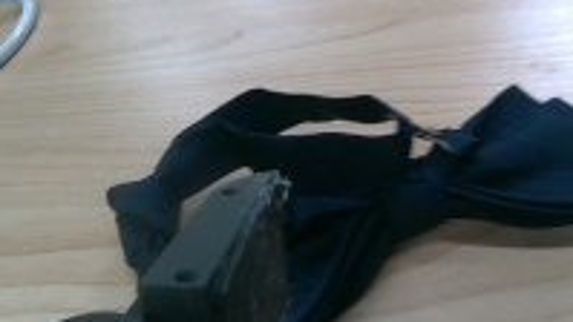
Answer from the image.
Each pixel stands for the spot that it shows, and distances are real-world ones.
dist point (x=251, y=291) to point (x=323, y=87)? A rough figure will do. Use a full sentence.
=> A straight line from point (x=251, y=291) to point (x=323, y=87) would be 147 millimetres long.
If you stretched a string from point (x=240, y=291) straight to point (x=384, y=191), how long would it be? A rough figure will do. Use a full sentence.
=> The Euclidean distance from point (x=240, y=291) to point (x=384, y=191) measures 82 millimetres.
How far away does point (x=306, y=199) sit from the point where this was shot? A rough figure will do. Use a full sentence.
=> The camera is separated from point (x=306, y=199) by 160 millimetres.
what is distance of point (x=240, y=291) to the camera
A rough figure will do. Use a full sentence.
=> Along the camera's viewing axis, point (x=240, y=291) is 81 millimetres out.
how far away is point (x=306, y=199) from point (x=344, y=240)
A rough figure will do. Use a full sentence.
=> The real-world distance between point (x=344, y=240) and point (x=306, y=199) is approximately 15 millimetres.
